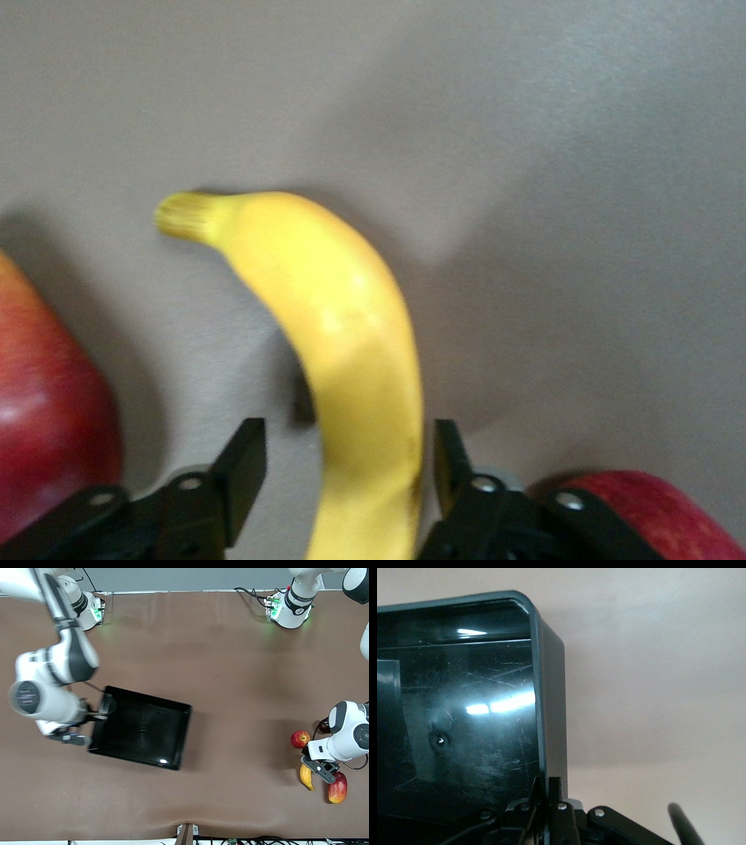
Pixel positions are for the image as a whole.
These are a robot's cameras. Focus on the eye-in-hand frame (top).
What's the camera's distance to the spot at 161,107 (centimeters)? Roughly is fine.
17 centimeters
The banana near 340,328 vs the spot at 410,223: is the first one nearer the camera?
yes
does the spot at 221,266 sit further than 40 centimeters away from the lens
no
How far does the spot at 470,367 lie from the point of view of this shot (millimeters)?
167 millimeters
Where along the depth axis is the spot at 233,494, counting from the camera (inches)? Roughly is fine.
5 inches
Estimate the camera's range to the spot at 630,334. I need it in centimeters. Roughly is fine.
16 centimeters
